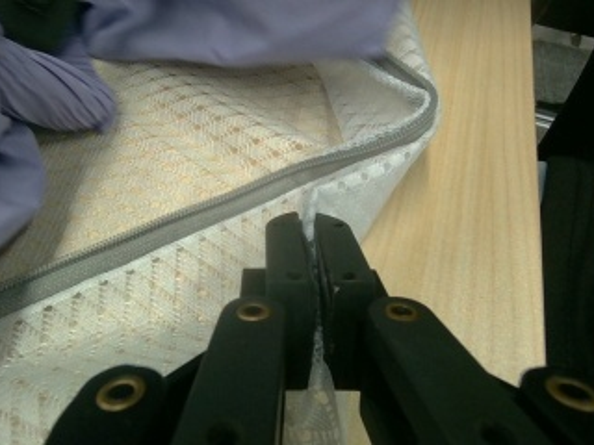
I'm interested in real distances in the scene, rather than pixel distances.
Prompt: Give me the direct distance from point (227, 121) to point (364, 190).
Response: 7.5 centimeters

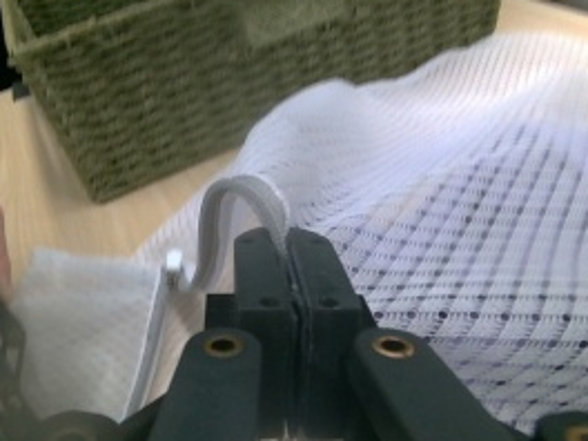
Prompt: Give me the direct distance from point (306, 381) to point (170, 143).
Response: 29.6 centimeters

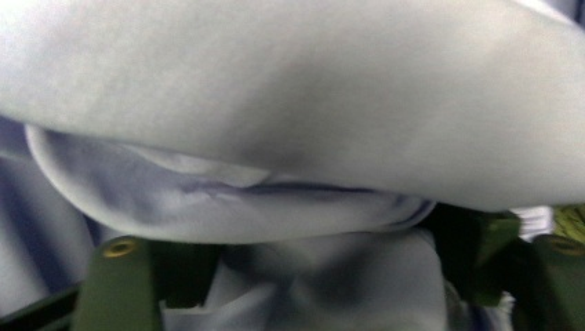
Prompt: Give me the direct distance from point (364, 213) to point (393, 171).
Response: 1.4 centimeters

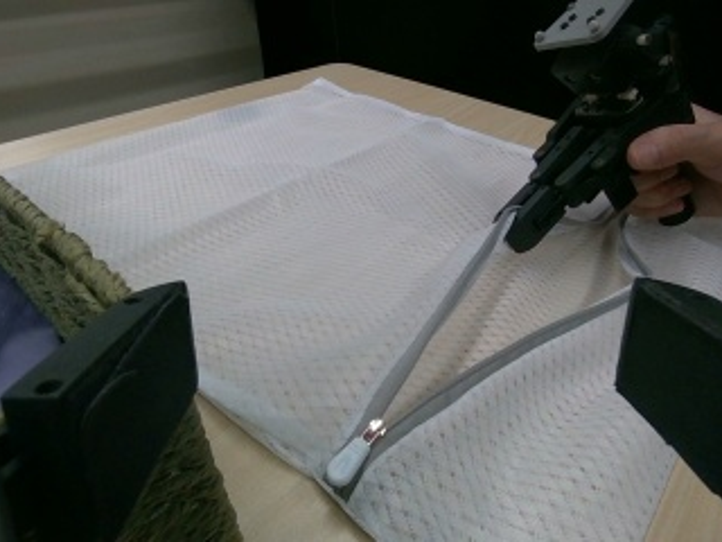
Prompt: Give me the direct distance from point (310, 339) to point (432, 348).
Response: 6.5 centimeters

